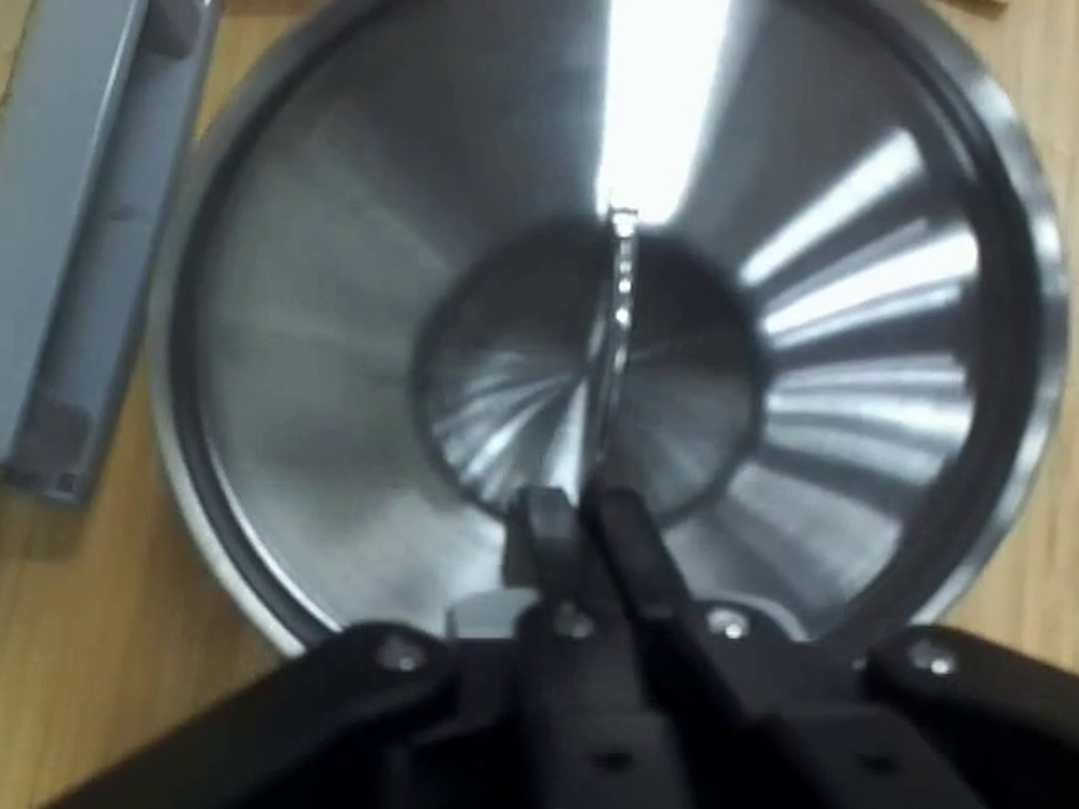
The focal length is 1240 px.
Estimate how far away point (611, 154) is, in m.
0.184
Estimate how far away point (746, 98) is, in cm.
18.1
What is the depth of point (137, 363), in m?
0.301
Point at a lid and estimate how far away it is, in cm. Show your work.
Location: (629, 64)
Opposite edges: (160, 273), (1061, 271)
Size in the image = √((1061 − 160)² + (273 − 271)²) = 901 px
Actual size ≈ 13.1 cm
Distance from the camera = focal length × actual size ÷ size in the image = 1240 × 13.1 ÷ 901 = 18.0 cm
